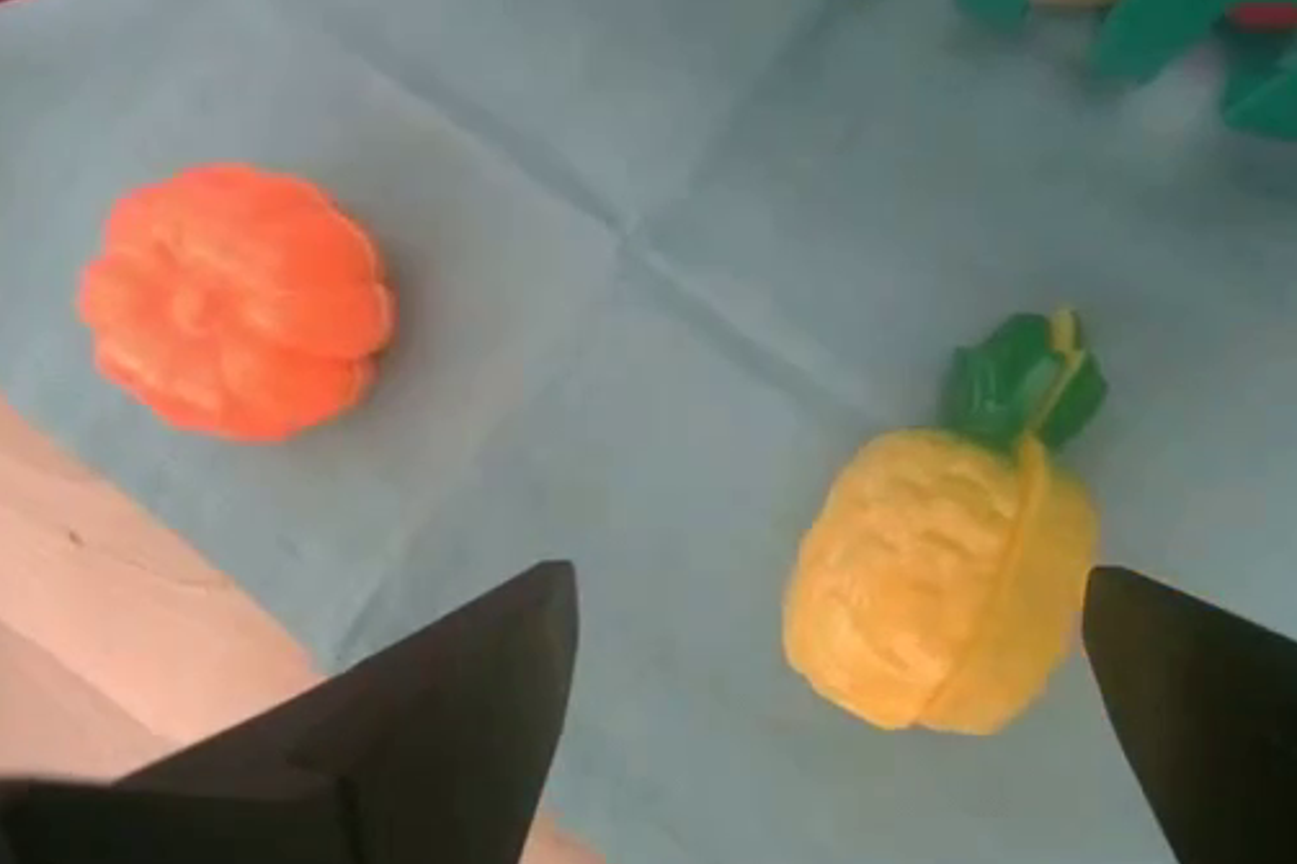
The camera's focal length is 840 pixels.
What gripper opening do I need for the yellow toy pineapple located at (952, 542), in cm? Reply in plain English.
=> For the yellow toy pineapple located at (952, 542), the width is 4.5 centimeters.
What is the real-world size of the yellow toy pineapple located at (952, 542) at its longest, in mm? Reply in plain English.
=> The maximum extent of the yellow toy pineapple located at (952, 542) is roughly 74 millimeters.
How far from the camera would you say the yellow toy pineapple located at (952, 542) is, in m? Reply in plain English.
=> The distance between the lens and the yellow toy pineapple located at (952, 542) is 0.131 meters.
